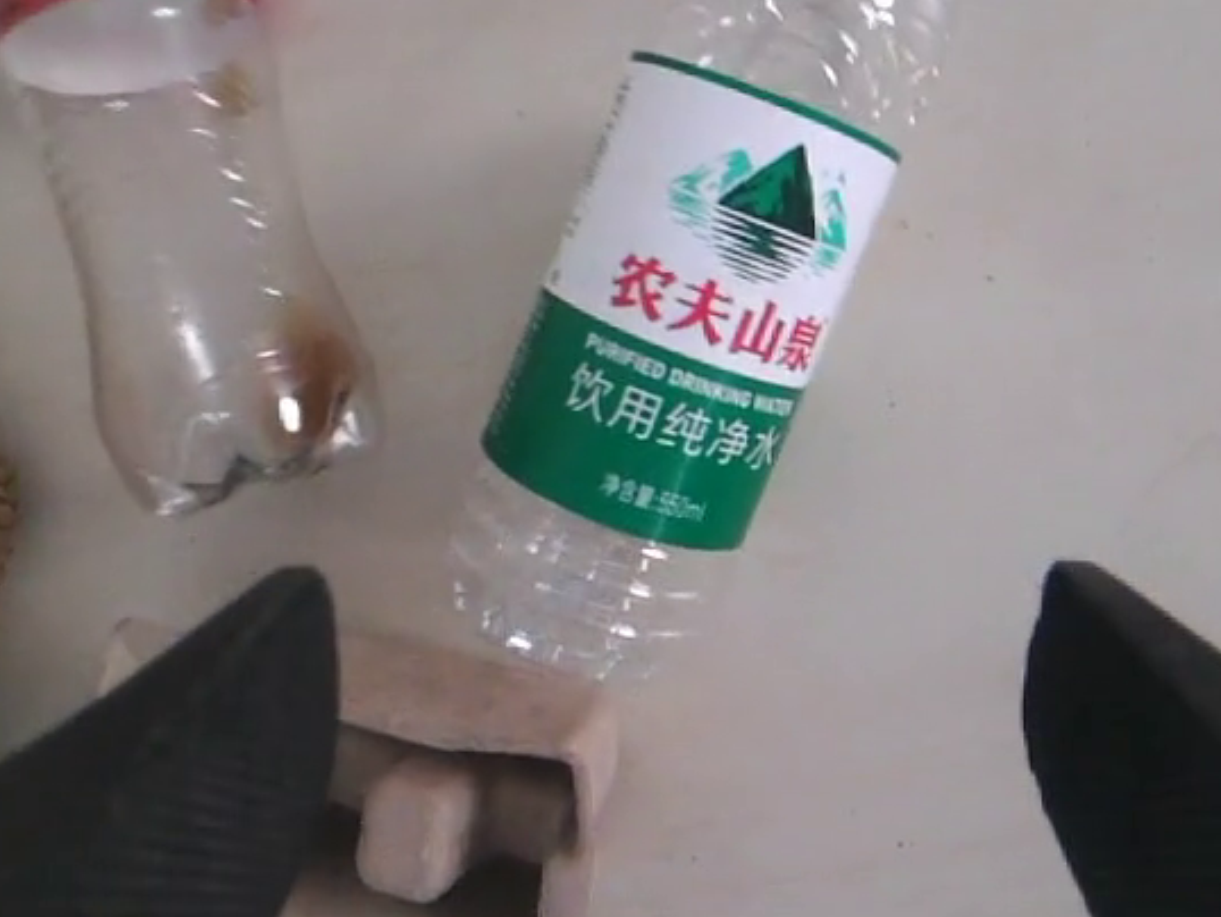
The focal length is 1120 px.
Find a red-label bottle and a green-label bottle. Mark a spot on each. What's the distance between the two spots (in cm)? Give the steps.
Red-label bottle: at (180, 214), depth ≈ 30.4 cm
Green-label bottle: at (706, 305), depth ≈ 21.6 cm
Difference in the image plane ≈ 14.3 cm
Depth difference = 30.4 - 21.6 = 8.8 cm
Total distance = √(difference in the image plane² + depth difference²) = √(14.3² + 8.8²) = 16.8 cm
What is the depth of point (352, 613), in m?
0.303
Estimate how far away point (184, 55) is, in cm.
29.1
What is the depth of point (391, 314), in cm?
29.8
